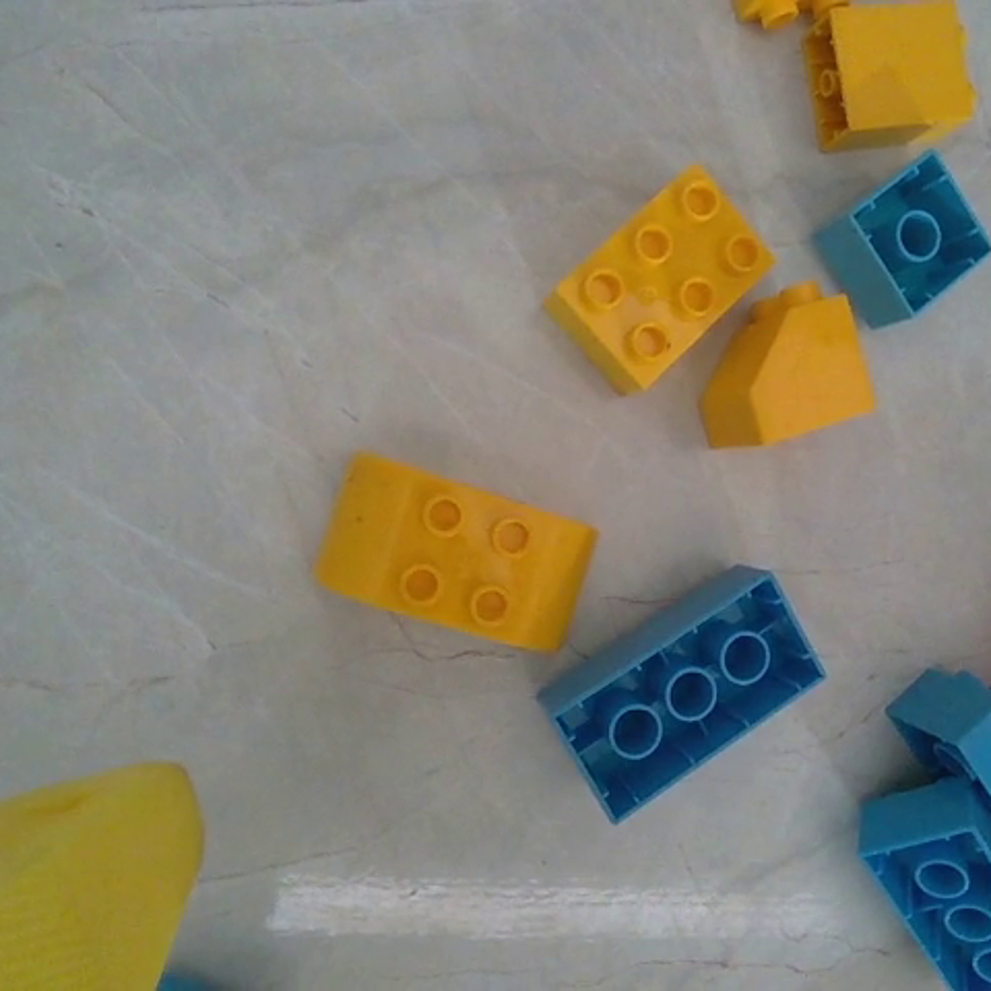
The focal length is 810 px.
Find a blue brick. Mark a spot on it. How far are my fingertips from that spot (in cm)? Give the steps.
Where the fingertips would meet: pixel (604, 805), depth ≈ 9.3 cm
Blue brick: pixel (721, 659), depth ≈ 19.5 cm
Ahead = object depth − fingertip depth = 19.5 − 9.3 = 10.2 cm
Right of the fingertips ≈ 2.9 cm
Down from the fingertips ≈ 0.4 cm
Straight-line distance = √(ahead² + right² + down²) = √(10.2² + 2.9² + 0.4²) = 10.6 cm
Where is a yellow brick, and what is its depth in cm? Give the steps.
Location: (684, 259)
Opposite edges: (587, 349), (737, 214)
Size in the image = √((737 − 587)² + (349 − 214)²) = 202 px
Actual size ≈ 4.9 cm
Depth = focal length × actual size / size in the image = 810 × 4.9 / 202 = 19.6 cm
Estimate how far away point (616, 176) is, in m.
0.209
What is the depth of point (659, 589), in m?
0.214
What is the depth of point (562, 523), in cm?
18.9
